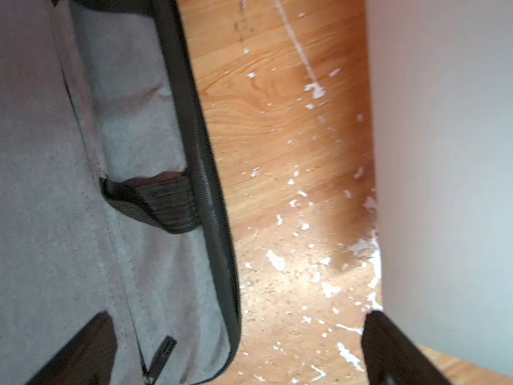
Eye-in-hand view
Looking at the gripper, is the black edging off to its left or its right?
Answer:
Left.
How far ahead of the fingertips is the black edging, measured along the gripper's pointing direction in centimeters? No need to be exact. Spell it out.
Answer:
Sixteen centimetres.
